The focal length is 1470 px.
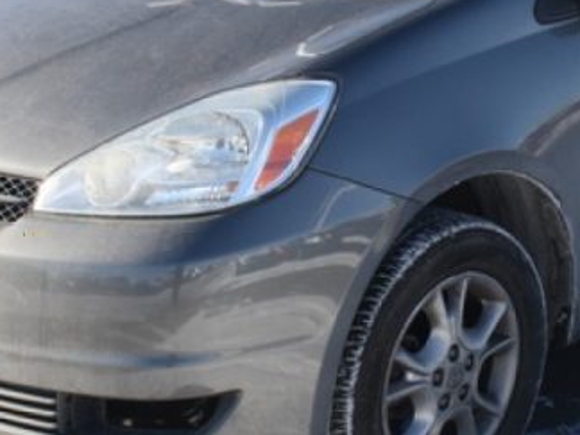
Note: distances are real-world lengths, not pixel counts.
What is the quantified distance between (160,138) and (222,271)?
34 centimetres

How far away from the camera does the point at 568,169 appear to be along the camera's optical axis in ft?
12.0

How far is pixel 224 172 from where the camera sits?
10.2ft

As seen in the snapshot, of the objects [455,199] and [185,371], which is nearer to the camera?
[185,371]

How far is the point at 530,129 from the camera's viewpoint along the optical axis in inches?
140

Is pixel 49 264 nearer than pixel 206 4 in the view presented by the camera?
Yes

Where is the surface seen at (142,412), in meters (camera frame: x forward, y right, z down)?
(3.22, -0.32, 0.42)

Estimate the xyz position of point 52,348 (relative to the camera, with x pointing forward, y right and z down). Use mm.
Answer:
(3103, -489, 269)

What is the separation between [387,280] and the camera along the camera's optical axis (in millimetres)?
3270

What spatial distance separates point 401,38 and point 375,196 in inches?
16.1

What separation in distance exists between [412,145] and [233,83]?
424mm

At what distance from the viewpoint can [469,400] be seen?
3599mm

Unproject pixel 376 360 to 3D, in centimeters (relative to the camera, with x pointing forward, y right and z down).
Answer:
(329, 19, 32)

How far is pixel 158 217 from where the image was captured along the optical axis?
3.08 m

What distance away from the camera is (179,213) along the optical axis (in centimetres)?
307

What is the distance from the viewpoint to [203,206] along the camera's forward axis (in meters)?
3.08

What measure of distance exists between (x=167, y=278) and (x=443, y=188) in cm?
71

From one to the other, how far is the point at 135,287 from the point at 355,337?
525 millimetres

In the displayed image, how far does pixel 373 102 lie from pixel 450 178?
0.88 feet

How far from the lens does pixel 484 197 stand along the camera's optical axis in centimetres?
364
